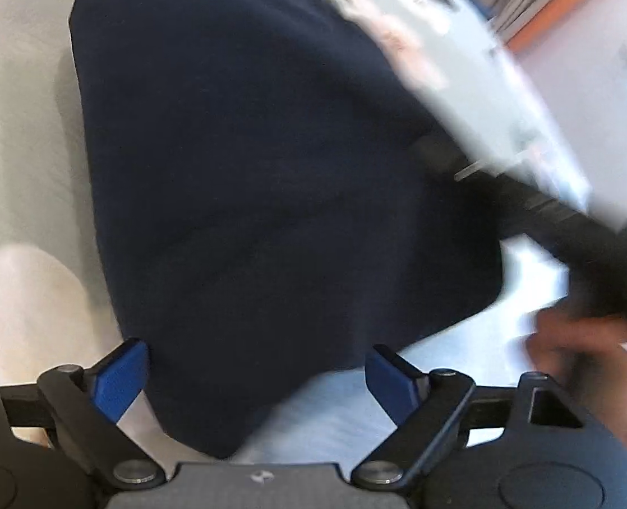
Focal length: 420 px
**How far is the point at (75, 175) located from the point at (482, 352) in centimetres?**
38.2

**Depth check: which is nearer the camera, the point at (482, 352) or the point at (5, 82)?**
point at (5, 82)

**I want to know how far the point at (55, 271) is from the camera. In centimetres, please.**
19.7

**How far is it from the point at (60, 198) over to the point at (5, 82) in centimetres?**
10.2

